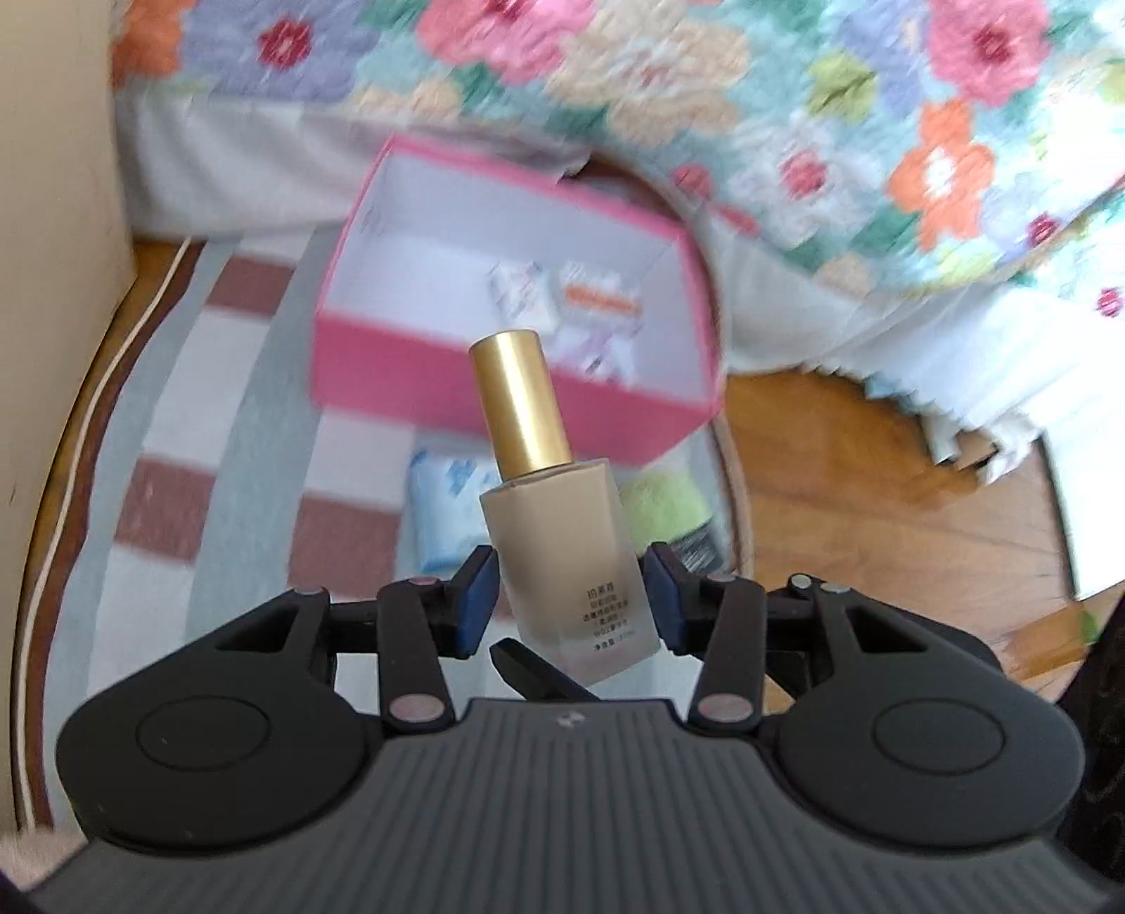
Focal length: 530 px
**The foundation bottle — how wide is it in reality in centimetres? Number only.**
3.8

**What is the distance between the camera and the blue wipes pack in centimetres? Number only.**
34.2

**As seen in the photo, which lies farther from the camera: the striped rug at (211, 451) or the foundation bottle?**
striped rug

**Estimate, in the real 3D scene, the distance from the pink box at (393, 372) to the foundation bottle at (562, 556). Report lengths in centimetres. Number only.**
22.4

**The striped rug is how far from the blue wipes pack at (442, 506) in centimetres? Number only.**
16.9

